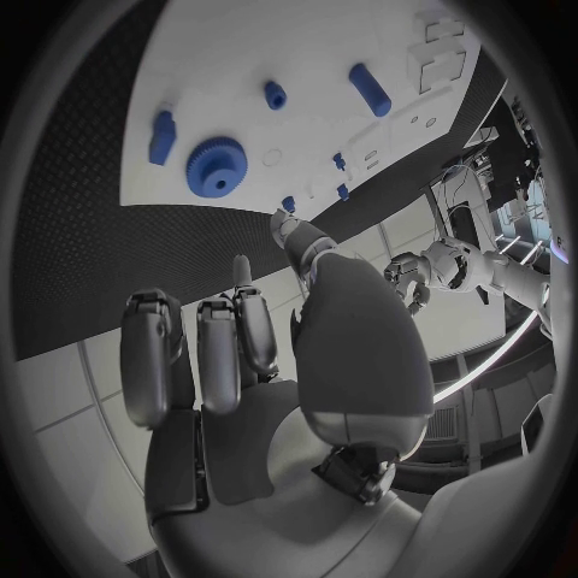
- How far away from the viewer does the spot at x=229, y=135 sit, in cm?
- Approximately 11.6 cm.
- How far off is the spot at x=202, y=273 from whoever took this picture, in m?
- Approximately 0.437 m.
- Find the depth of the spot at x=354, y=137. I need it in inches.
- Approximately 6.8 in.
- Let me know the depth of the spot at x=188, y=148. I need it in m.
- Approximately 0.107 m.
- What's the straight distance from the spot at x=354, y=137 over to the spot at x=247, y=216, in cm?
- Approximately 20.4 cm.
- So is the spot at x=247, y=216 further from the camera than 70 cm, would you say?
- No.
